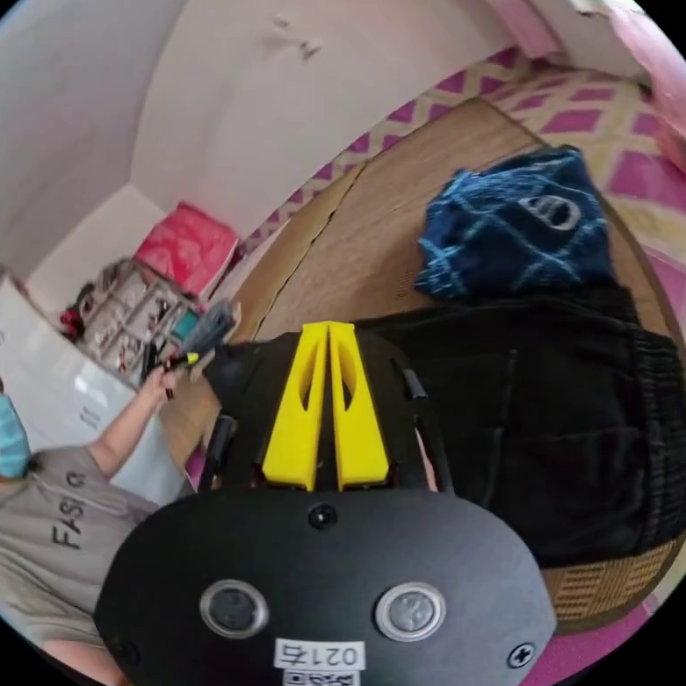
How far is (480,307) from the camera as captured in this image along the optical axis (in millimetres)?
324

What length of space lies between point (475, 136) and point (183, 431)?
1776 millimetres

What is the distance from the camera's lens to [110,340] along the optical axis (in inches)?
87.32

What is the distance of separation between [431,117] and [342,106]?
28.47 inches

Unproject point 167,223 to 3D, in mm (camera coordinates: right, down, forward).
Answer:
(-2292, -1529, 2517)

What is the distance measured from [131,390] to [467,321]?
297.0 centimetres

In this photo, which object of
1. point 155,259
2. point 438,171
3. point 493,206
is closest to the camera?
point 493,206

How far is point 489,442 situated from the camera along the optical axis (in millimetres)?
230

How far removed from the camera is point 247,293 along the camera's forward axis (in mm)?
1605

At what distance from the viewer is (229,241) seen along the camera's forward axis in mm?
2965

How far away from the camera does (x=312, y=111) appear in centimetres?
152.7

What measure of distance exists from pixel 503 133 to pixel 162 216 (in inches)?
164.48

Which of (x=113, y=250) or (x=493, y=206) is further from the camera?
(x=113, y=250)

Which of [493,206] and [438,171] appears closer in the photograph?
[493,206]

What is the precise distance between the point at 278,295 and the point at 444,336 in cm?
86.9

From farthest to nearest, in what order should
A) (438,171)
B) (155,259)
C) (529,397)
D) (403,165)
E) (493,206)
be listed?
1. (155,259)
2. (403,165)
3. (438,171)
4. (493,206)
5. (529,397)

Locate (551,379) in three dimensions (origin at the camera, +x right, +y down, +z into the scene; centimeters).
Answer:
(22.4, 4.2, 21.4)

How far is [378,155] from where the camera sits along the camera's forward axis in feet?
5.329

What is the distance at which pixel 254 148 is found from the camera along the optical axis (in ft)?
6.258

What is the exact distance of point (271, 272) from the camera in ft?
4.763

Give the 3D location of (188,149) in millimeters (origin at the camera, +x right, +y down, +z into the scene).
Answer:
(-1761, -2187, 1963)

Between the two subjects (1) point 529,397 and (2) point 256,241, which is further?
(2) point 256,241

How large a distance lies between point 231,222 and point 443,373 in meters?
3.400
